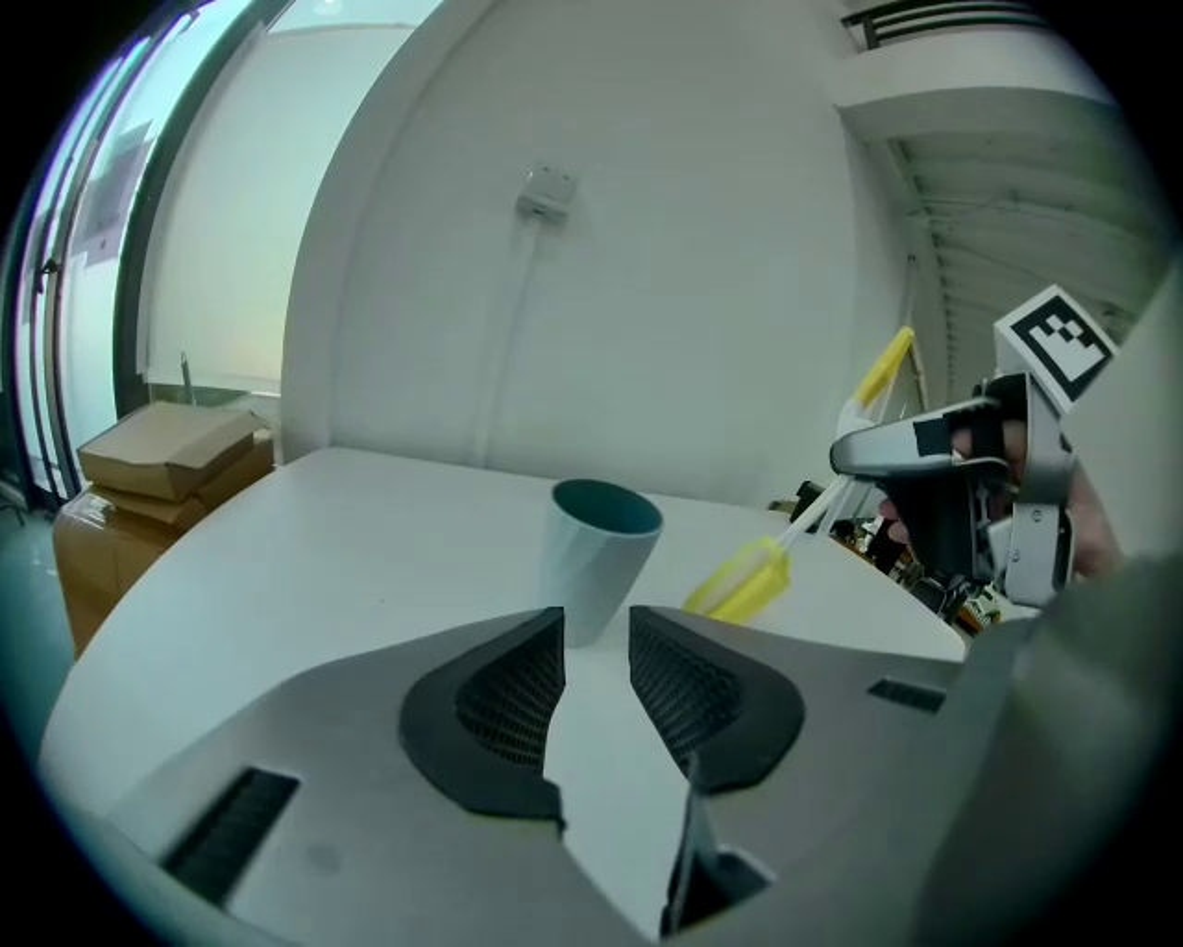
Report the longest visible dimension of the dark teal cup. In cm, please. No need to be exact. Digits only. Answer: 13
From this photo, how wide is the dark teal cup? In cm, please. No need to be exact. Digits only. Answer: 6
